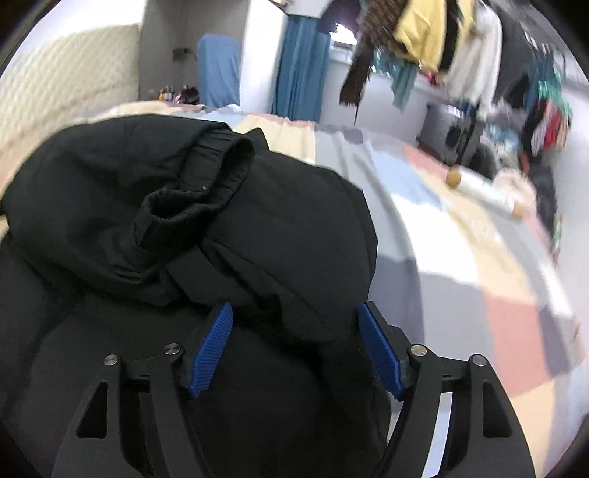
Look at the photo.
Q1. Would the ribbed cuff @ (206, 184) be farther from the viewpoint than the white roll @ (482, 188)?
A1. no

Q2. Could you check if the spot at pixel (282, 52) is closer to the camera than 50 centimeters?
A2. no

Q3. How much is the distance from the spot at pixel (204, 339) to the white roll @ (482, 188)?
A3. approximately 0.732 meters

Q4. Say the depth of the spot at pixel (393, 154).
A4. approximately 0.558 meters

